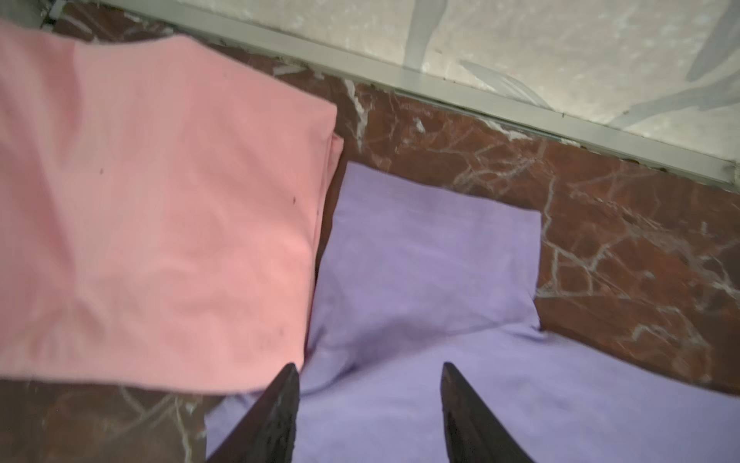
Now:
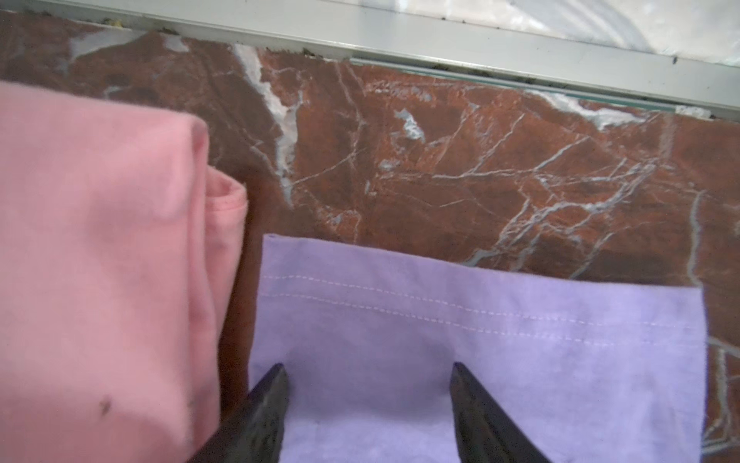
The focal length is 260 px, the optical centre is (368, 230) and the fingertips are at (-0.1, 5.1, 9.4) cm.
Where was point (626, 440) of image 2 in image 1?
[497, 270]
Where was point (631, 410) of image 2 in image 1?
[501, 258]
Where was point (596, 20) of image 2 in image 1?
[519, 90]
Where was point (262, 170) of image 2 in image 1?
[349, 135]
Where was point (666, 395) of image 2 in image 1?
[519, 257]
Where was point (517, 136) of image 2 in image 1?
[469, 137]
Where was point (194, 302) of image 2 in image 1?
[323, 180]
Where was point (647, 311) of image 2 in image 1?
[512, 217]
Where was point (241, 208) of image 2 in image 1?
[341, 147]
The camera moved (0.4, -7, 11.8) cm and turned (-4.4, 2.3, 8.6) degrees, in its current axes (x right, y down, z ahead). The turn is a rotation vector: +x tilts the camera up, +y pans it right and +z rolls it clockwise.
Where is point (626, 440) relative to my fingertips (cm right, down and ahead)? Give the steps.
Match in image 1: (497, 270)
Lens distortion: small
With the camera's turn undone = (497, 270) rotated by (4.4, -2.3, -8.6) degrees = (486, 231)
Disparity in y = 231 - 440 = -209 px
Pixels from centre = 231 - 230 = 1 px
Depth = (focal length * move down - pixels from centre * move ahead) / disparity = (260 * (-7) - 1 * 11.8) / (-209) = (-1820 - 11.8) / (-209) = -1831.8 / (-209) = 8.8 cm
Right of the camera ~ 8.7 cm
Down from the camera ~ 6.6 cm
From the fingertips = (right, down, depth) - fingertips = (8.7, 6.6, 8.8) - (-0.1, 5.1, 9.4) = (8.8, 1.5, -0.6) cm
Between the fingers? no
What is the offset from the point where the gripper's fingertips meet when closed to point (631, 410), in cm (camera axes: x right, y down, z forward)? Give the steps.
Match in image 1: (501, 258)
Lens distortion: small
With the camera's turn undone = (501, 258) rotated by (4.4, -2.3, -8.6) degrees = (489, 219)
Disparity in y = 219 - 410 = -191 px
Pixels from centre = 219 - 230 = -11 px
Depth = (focal length * move down - pixels from centre * move ahead) / disparity = (260 * (-7) - (-11) * 11.8) / (-191) = (-1820 - (-129.8)) / (-191) = -1690.2 / (-191) = 8.8 cm
Right of the camera ~ 8.9 cm
Down from the camera ~ 5.7 cm
From the fingertips = (right, down, depth) - fingertips = (8.9, 5.7, 8.8) - (-0.1, 5.1, 9.4) = (9.0, 0.6, -0.6) cm
Between the fingers? no
